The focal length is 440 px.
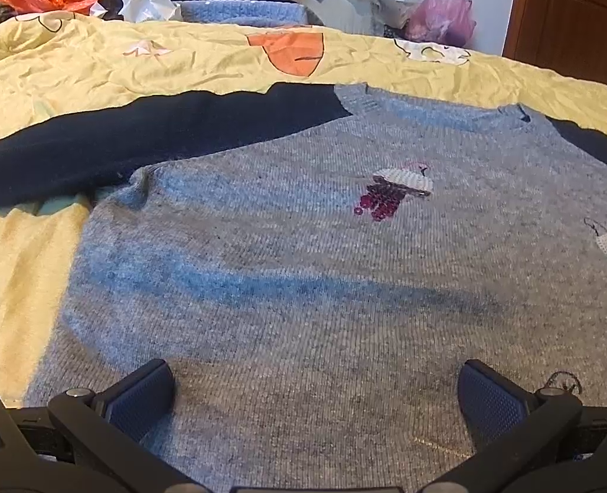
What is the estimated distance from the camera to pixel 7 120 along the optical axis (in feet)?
1.042

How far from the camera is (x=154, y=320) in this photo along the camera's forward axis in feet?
0.515

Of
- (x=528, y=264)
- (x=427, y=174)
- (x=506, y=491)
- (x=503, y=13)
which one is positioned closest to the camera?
(x=506, y=491)

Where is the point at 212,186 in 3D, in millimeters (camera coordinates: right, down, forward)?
(-47, -31, 224)

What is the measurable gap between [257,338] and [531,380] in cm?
10.3

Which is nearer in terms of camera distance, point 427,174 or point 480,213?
point 480,213

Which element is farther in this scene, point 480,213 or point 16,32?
point 16,32

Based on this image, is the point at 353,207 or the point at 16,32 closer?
the point at 353,207

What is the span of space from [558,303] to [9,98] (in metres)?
0.480

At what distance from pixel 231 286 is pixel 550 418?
0.127 metres

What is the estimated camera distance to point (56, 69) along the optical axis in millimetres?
407

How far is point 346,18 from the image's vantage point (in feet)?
5.051

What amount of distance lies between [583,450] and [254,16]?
0.815 metres

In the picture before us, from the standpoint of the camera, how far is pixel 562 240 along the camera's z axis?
0.214m

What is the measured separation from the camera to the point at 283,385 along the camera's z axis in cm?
14.0

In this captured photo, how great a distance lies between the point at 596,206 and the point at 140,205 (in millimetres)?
277

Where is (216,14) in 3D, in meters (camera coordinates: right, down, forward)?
(-0.165, -0.437, 0.739)

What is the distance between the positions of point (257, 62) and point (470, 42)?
6.499ft

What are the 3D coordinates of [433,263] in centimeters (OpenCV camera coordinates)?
(5.8, 0.7, 19.2)

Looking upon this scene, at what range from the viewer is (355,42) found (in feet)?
1.657

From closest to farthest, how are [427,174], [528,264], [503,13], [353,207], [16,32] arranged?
[528,264]
[353,207]
[427,174]
[16,32]
[503,13]

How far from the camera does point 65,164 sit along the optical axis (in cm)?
23.5

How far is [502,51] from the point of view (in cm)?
196.7
